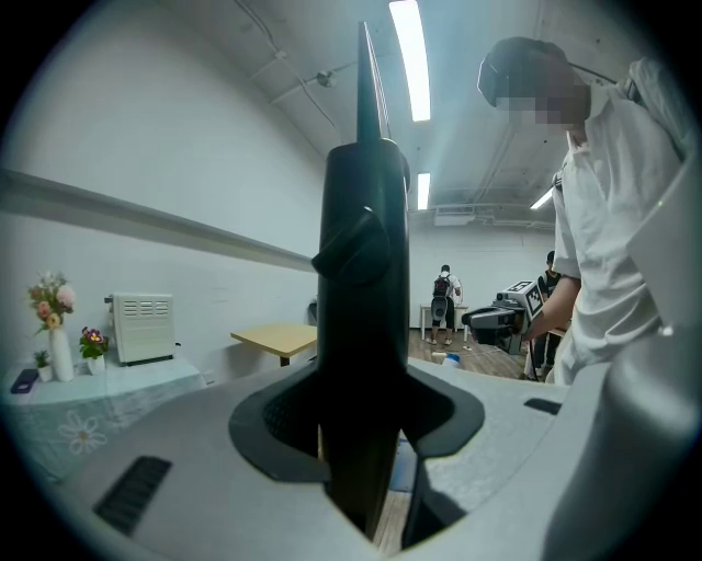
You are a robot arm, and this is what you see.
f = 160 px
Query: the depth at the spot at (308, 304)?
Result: approximately 2.26m
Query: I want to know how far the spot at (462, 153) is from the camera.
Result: approximately 2.20m
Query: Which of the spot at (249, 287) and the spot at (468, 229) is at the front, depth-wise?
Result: the spot at (249, 287)
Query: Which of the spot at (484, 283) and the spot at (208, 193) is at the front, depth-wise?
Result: the spot at (208, 193)
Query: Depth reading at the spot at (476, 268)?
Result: approximately 3.89m
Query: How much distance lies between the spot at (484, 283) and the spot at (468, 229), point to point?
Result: approximately 1.56m
